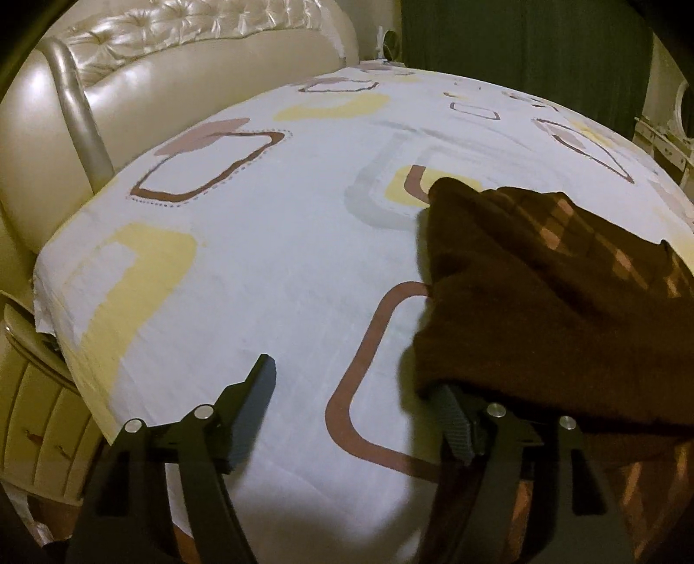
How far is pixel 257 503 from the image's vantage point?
80 mm

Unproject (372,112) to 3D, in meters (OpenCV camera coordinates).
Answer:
(0.041, -0.313, 0.394)

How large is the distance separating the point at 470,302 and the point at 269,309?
0.106 meters

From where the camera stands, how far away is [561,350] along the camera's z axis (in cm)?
9.0

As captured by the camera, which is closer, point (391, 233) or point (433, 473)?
point (433, 473)

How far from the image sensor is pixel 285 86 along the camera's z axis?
2.381 ft

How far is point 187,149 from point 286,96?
1.154 ft

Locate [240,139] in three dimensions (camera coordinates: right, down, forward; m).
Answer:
(-0.177, -0.243, 0.357)

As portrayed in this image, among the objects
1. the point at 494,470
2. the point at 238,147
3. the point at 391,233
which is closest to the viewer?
the point at 494,470

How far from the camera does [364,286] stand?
0.496 feet

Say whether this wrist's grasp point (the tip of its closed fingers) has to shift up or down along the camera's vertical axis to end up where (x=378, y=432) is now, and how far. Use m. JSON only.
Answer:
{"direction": "down", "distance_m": 0.025}

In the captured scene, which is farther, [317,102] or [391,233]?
[317,102]

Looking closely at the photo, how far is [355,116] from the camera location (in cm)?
37.9

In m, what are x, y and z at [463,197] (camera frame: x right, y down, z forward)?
(0.077, -0.062, 0.160)

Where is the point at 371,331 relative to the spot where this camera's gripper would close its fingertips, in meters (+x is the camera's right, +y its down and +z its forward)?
(0.011, -0.013, 0.002)

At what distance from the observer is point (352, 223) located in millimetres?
189

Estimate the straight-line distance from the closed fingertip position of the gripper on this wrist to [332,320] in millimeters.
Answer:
22

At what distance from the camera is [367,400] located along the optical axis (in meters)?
0.110

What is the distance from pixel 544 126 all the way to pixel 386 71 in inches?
35.28

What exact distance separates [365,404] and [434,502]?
54mm

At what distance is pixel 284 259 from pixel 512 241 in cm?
14.4

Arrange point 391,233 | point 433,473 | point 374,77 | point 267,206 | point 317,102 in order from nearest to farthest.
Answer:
point 433,473
point 391,233
point 267,206
point 317,102
point 374,77

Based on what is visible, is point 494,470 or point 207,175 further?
point 207,175

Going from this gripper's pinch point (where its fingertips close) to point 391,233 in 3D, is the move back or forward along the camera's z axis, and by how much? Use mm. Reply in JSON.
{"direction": "forward", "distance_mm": 49}

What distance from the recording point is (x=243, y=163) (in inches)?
11.36

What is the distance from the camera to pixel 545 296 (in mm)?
108

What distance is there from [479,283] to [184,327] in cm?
16.5
